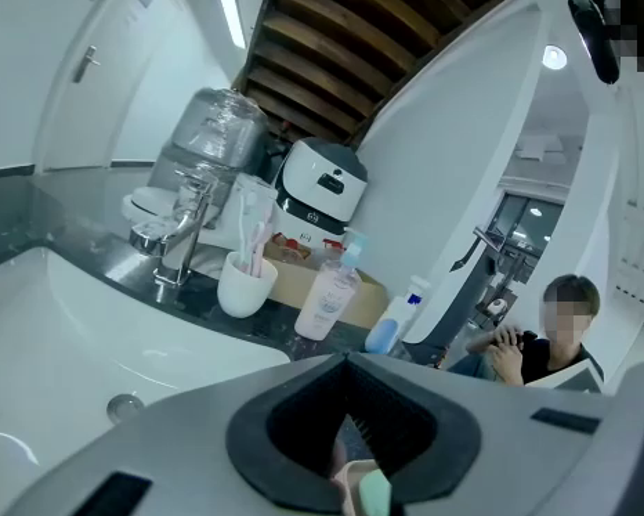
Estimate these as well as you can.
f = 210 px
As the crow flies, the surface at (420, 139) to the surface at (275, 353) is 1.37 m.
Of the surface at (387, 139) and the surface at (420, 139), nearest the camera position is the surface at (420, 139).
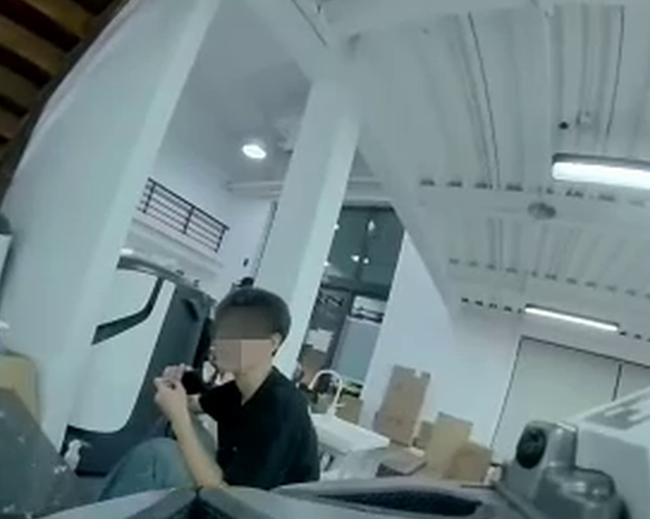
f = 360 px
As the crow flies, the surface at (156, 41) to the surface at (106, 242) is 0.99 m.
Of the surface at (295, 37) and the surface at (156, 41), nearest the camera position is the surface at (156, 41).
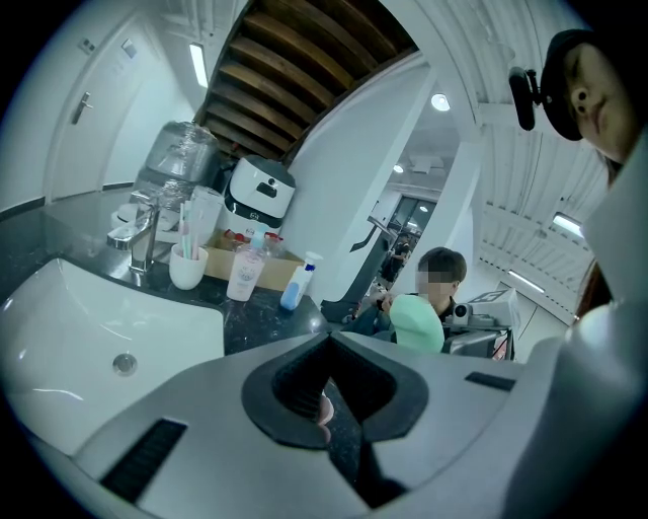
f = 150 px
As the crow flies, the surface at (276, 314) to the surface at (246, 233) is 0.96 m.
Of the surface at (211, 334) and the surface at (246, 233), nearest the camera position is the surface at (211, 334).
